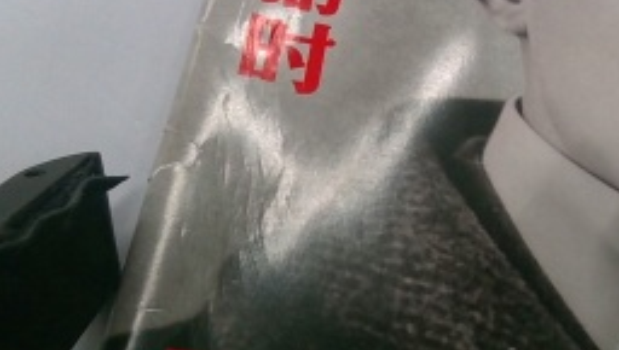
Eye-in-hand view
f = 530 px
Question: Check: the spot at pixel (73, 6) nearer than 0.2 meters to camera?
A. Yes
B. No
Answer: A. Yes

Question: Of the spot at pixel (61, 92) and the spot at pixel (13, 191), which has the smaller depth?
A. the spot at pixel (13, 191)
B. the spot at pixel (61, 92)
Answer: A. the spot at pixel (13, 191)

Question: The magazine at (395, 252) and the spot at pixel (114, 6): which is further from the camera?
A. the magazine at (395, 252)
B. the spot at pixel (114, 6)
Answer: B. the spot at pixel (114, 6)

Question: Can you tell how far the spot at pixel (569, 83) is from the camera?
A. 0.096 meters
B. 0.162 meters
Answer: A. 0.096 meters

